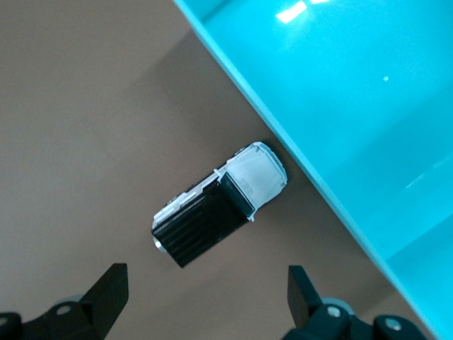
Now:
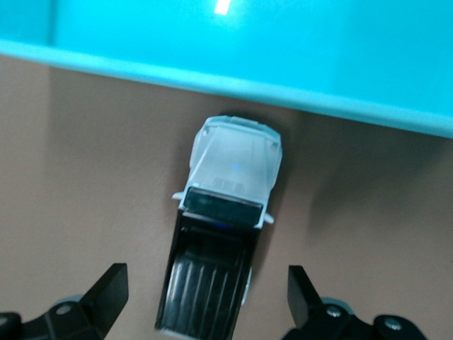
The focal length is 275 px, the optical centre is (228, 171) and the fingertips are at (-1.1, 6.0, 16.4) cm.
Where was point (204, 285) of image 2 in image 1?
[198, 227]
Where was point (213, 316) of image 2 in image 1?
[189, 246]
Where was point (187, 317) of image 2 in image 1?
[174, 237]
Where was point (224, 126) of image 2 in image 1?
[267, 155]
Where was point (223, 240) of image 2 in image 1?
[226, 212]
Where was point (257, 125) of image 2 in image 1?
[281, 167]
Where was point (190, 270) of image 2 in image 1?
[197, 215]
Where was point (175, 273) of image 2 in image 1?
[187, 211]
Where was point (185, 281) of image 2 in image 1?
[189, 219]
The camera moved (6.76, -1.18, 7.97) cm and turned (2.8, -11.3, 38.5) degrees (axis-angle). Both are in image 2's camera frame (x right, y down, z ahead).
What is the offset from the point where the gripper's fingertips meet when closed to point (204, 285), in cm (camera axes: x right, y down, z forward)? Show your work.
Same point in image 1: (198, 227)
Lens distortion: small
Corrected for the turn = (198, 227) rotated by (-2.8, 11.3, -38.5) degrees = (295, 230)
Shift in x = 295 − 204 = 91 px
Pixels from centre = 295 − 228 = 67 px
Depth = (focal length × move right − pixels from centre × move ahead) / shift = (275 × 6.76 − 67 × 7.97) / 91 = (1859 − 533.99) / 91 = 1325.01 / 91 = 14.6 cm
Right of the camera = (x − centre x) × depth / focal length = (204 − 228) × 14.6 / 275 = -1.3 cm
Down from the camera = (y − centre y) × depth / focal length = (285 − 171) × 14.6 / 275 = 6.1 cm
Offset = (right, down, depth) − fingertips = (-1.3, 6.1, 14.6) − (-1.1, 6.0, 16.4) = (-0.2, 0.1, -1.8) cm
Would closing now pinch that exact spot? yes
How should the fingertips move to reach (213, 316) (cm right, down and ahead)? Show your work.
Same point in image 1: (189, 246)
Lens distortion: small
Corrected for the turn = (189, 246) rotated by (-2.8, 11.3, -38.5) degrees = (300, 251)
Shift in x = 300 − 213 = 87 px
Pixels from centre = 300 − 228 = 72 px
Depth = (focal length × move right − pixels from centre × move ahead) / shift = (275 × 6.76 − 72 × 7.97) / 87 = (1859 − 573.84) / 87 = 1285.16 / 87 = 14.8 cm
Right of the camera = (x − centre x) × depth / focal length = (213 − 228) × 14.8 / 275 = -0.8 cm
Down from the camera = (y − centre y) × depth / focal length = (316 − 171) × 14.8 / 275 = 7.8 cm
Offset = (right, down, depth) − fingertips = (-0.8, 7.8, 14.8) − (-1.1, 6.0, 16.4) = (0.3, 1.8, -1.6) cm
Would closing now pinch that exact spot? maybe
